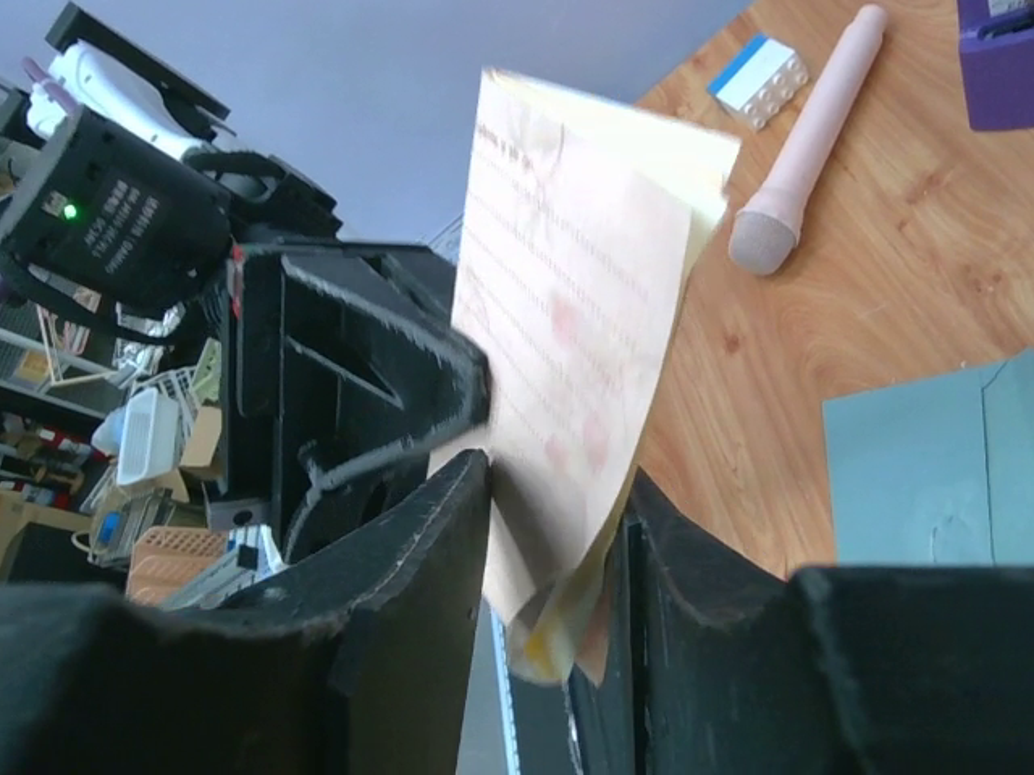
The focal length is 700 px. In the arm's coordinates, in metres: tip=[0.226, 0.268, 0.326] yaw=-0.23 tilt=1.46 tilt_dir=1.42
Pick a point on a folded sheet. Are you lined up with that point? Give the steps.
Folded sheet: pixel (575, 275)
Going straight down, the gripper lands at: (547, 467)
Error right in the picture ~ 0.034 m
Error up in the picture ~ 0.011 m
Picture right, in the arm's axes = (cos(yaw), sin(yaw)) = (cos(-0.23), sin(-0.23)) = (0.974, -0.228)
Picture up, in the arm's axes = (-sin(yaw), cos(yaw)) = (0.228, 0.974)
Move = error right * picture right + error up * picture up = 0.034 * (0.974, -0.228) + 0.011 * (0.228, 0.974) = (0.036, 0.003) m
New position = tip + move = (0.226, 0.268) + (0.036, 0.003) = (0.262, 0.271) m
Distance to move = sqrt(0.036**2 + 0.003**2) = 0.036 m
Lined up (within 0.02 m)? 0.036 >= 0.02, so no
